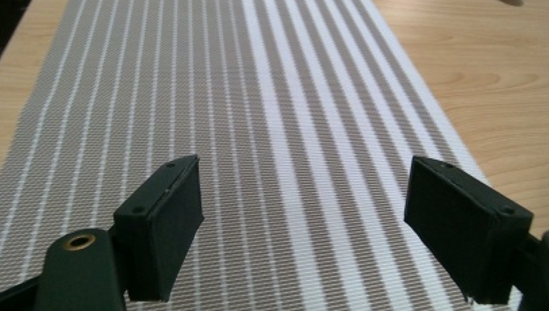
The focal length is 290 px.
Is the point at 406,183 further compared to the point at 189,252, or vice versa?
the point at 406,183

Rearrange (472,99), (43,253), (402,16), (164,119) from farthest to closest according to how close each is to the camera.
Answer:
(402,16) > (472,99) > (164,119) > (43,253)

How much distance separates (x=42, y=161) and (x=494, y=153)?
304 mm

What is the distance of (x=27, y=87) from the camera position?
19.1 centimetres

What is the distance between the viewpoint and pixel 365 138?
0.210 metres

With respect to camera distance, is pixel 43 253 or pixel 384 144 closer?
pixel 43 253

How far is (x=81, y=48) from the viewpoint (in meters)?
0.219

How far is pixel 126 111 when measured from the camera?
0.192 meters

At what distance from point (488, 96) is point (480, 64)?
51mm

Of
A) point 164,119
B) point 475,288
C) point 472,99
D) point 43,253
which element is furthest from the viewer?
point 472,99

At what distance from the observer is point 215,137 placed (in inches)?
7.51

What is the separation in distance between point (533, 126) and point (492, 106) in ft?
0.118

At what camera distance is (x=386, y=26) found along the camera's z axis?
0.304 meters

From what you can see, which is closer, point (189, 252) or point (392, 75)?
point (189, 252)

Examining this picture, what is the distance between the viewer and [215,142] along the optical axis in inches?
7.42

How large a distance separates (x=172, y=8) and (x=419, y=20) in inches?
10.29

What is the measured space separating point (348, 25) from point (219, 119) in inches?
7.15

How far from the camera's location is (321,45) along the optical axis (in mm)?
267

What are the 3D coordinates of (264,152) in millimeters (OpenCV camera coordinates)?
(-7, -2, 190)

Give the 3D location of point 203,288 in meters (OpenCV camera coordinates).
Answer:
(-0.034, 0.064, 0.140)

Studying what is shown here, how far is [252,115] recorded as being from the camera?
8.11 inches

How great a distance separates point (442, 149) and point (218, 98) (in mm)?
169

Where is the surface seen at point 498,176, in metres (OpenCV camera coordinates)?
(0.163, 0.015, 0.210)
